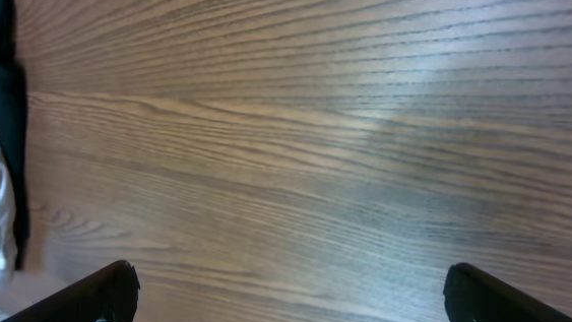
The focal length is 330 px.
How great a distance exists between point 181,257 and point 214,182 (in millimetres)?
109

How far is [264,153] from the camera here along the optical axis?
290 mm

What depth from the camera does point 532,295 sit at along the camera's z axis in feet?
0.714

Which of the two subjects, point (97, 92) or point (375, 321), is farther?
point (97, 92)

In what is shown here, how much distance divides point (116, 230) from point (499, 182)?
41.1cm

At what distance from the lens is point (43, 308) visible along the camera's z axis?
0.065 meters

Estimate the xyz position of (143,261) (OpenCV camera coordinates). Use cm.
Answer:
(-17.3, 12.2, 40.2)

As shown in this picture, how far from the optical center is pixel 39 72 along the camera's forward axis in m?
0.415

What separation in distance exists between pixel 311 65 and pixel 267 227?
0.488 ft

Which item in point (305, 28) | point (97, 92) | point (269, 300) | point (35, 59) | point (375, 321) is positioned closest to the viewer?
point (305, 28)

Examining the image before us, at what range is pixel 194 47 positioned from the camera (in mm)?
299

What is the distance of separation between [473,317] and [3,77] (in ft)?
1.776

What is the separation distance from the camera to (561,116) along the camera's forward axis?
0.191 meters

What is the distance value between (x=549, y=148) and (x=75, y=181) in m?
0.494

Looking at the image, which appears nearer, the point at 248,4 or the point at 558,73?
the point at 558,73

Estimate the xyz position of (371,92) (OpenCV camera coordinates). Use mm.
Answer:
(62, -49, 237)

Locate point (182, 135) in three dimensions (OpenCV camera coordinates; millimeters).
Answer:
(-103, -25, 328)

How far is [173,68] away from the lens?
1.035 ft

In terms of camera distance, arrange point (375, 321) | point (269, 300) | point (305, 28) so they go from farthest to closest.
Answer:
point (269, 300) > point (375, 321) > point (305, 28)

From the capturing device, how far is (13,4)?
0.407 meters

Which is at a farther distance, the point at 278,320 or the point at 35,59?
the point at 35,59

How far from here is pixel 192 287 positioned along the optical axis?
1.220 feet

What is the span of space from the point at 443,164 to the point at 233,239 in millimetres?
205
